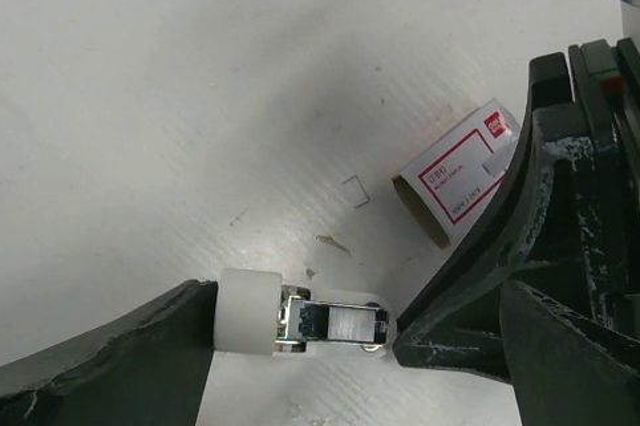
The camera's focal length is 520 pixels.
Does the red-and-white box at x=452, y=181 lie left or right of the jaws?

The red-and-white box at x=452, y=181? right.

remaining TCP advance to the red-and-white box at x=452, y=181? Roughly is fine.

The red-and-white box at x=452, y=181: 3 inches.

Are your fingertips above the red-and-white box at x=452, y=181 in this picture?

No.

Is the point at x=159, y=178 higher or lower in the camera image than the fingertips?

In the camera image, the point at x=159, y=178 appears higher than the fingertips.

